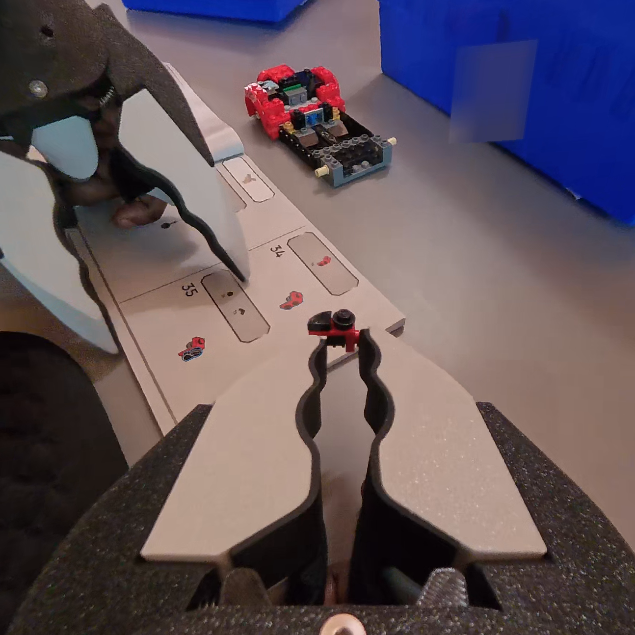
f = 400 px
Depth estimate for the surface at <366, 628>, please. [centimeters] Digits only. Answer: 5
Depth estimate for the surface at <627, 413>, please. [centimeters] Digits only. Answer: 17
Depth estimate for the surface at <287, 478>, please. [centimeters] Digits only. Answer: 7
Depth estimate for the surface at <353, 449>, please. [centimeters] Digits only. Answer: 16
